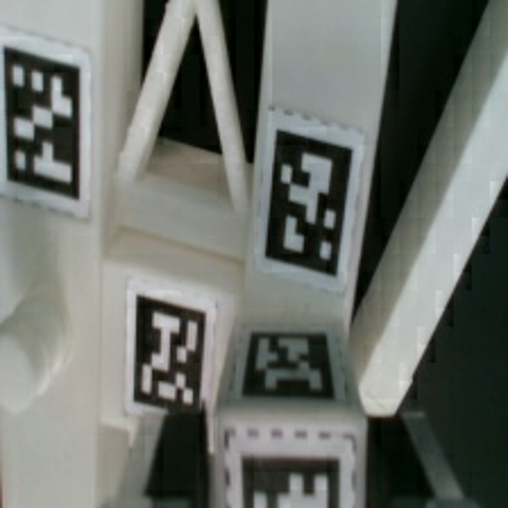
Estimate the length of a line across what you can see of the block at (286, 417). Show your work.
Real size ≈ 2.7 cm
Edges: (218, 417), (363, 417)
Size in the image = 363 - 218 = 145 px
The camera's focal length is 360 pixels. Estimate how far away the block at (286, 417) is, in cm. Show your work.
Distance from the camera = focal length × real size / size in the image = 360 × 2.7 / 145 = 6.7 cm
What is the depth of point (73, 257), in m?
0.104
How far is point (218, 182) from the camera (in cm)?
11.6
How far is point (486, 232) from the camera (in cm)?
19.6
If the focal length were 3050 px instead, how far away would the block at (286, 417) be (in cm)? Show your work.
Distance from the camera = focal length × real size / size in the image = 3050 × 2.7 / 145 = 56.8 cm
